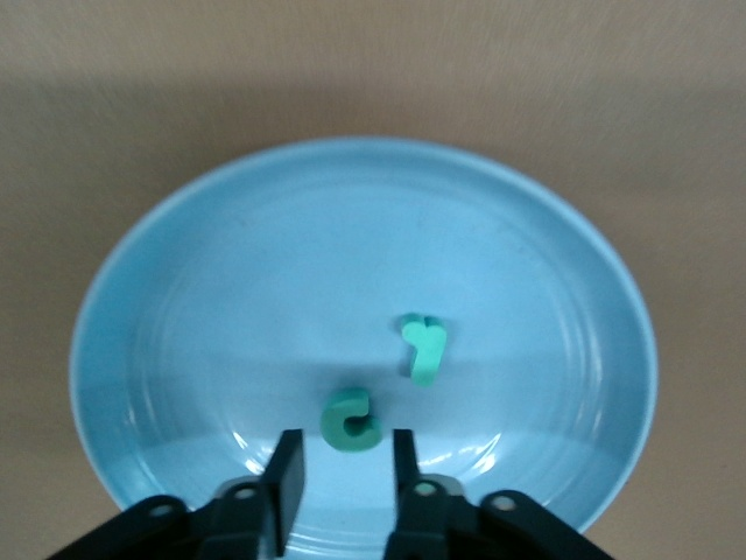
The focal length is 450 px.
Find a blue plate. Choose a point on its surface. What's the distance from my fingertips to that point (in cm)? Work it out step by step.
Where the fingertips would meet: at (348, 456), depth ≈ 16.4 cm
Blue plate: at (210, 292), depth ≈ 15.3 cm
Forward = object depth - fingertip depth = 15.3 - 16.4 = -1.1 cm
Right of the fingertips ≈ -4.6 cm
Down from the fingertips ≈ -6.0 cm
Total distance = √(forward² + right² + down²) = √((-1.1)² + (-4.6)² + (-6.0)²) = 7.6 cm
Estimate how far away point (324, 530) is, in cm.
20.1
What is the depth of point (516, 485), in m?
0.19
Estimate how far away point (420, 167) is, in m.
0.13
